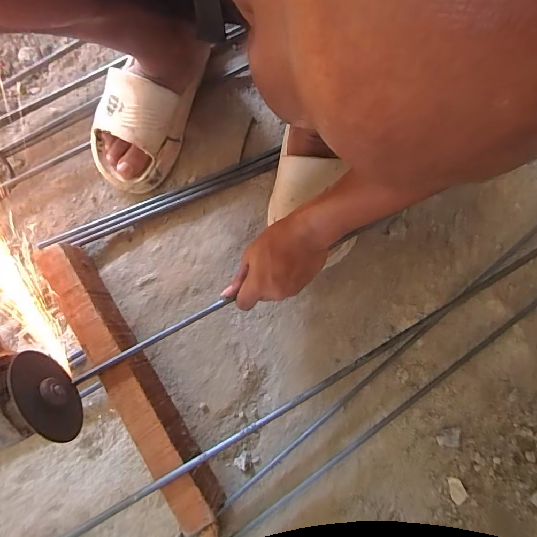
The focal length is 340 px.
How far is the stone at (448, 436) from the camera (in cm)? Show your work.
Opposite edges: (435, 437), (461, 437)
True span: about 3.1 cm
Span in pixels = 461 - 435 = 26 px
Distance from the camera = focal length * true span / span in pixels = 340 * 3.1 / 26 = 40.5 cm
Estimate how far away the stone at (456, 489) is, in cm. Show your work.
Opposite edges: (448, 476), (462, 504)
True span: about 3.8 cm
Span in pixels = sqrt((462 - 448)^2 + (504 - 476)^2) = 31 px
Distance from the camera = focal length * true span / span in pixels = 340 * 3.8 / 31 = 41.7 cm
